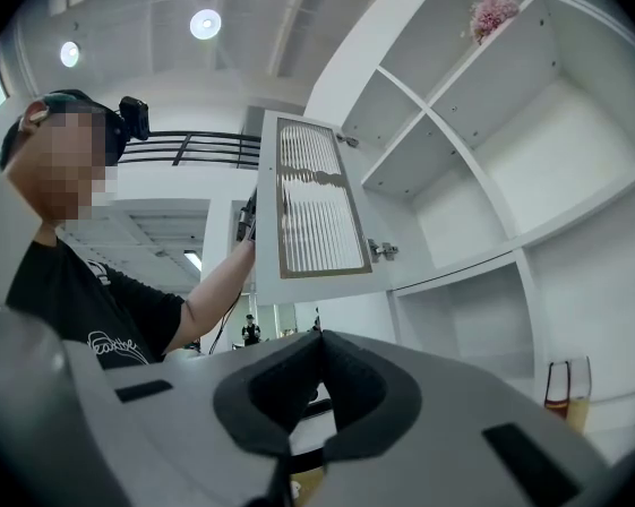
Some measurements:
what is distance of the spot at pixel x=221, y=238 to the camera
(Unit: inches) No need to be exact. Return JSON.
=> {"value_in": 55}
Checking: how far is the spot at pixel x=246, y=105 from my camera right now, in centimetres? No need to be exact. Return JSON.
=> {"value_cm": 260}
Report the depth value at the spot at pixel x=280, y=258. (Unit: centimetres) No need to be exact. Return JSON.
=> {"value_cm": 32}
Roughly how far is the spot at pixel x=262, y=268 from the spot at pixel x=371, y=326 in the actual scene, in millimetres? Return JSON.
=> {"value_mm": 708}
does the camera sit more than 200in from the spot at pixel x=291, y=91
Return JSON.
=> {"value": false}
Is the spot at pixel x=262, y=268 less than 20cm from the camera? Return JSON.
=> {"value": false}
